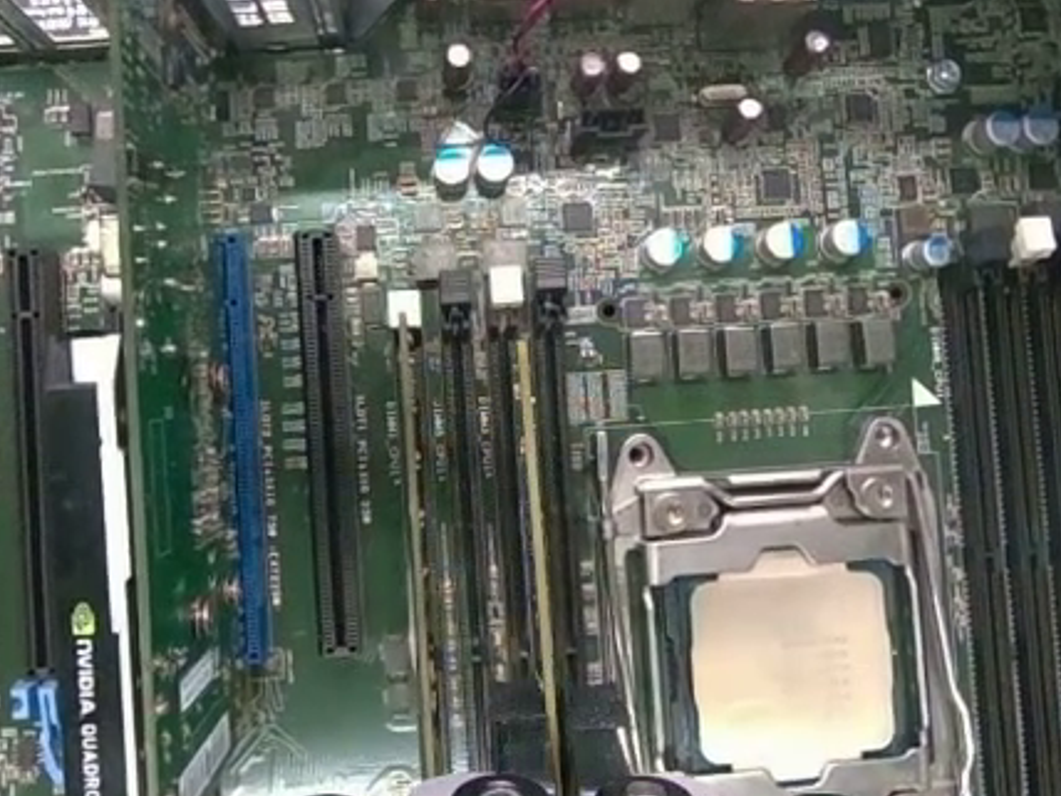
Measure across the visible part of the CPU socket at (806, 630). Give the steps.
Real span ≈ 7.5 cm
Opposite edges: (609, 643), (948, 622)
Apparent span = √((948 - 609)² + (643 - 622)²) = 340 px
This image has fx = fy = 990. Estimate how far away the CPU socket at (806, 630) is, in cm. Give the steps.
Distance from the camera = focal length × real span / apparent span = 990 × 7.5 / 340 = 21.8 cm
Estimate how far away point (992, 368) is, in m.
0.223
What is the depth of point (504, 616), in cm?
21.3
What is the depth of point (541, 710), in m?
0.149
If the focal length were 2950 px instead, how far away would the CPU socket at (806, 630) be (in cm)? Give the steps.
Distance from the camera = focal length × real span / apparent span = 2950 × 7.5 / 340 = 65.1 cm
